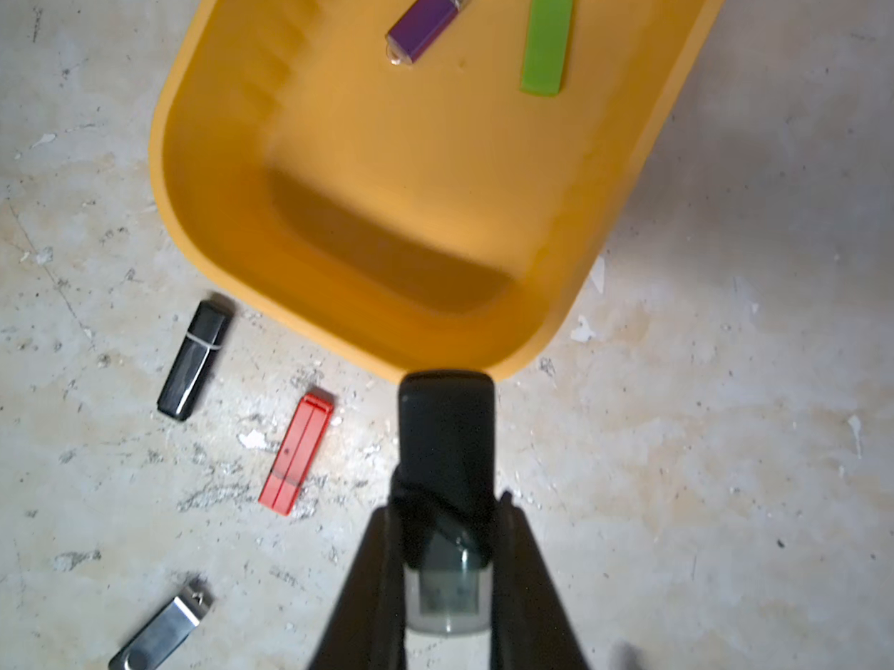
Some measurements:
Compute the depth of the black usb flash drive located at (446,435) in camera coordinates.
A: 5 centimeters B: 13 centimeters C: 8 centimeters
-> C
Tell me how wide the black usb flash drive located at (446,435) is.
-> 2 centimeters
